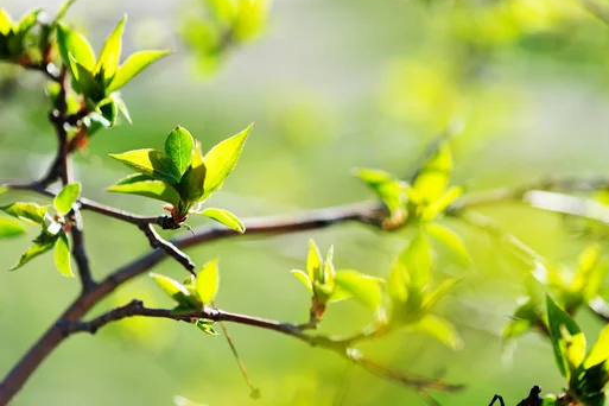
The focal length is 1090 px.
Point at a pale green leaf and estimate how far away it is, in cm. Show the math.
Pixel: (146, 189)
Edge pixels: (106, 189), (179, 195)
Span in pixels = √((179 − 106)² + (195 − 189)²) = 73 px
Physical span ≈ 2.1 cm
Depth = focal length × physical span ÷ span in pixels = 1090 × 2.1 ÷ 73 = 31.4 cm
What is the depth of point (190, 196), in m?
0.319
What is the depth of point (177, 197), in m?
0.320
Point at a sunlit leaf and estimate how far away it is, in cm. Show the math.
Pixel: (223, 160)
Edge pixels: (203, 195), (249, 125)
Span in pixels = √((249 − 203)² + (195 − 125)²) = 84 px
Physical span ≈ 2.4 cm
Depth = focal length × physical span ÷ span in pixels = 1090 × 2.4 ÷ 84 = 31.1 cm
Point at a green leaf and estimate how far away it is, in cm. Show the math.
Pixel: (558, 334)
Edge pixels: (550, 297), (569, 378)
Span in pixels = √((569 − 550)² + (378 − 297)²) = 83 px
Physical span ≈ 2.7 cm
Depth = focal length × physical span ÷ span in pixels = 1090 × 2.7 ÷ 83 = 35.5 cm
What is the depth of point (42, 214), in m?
0.334
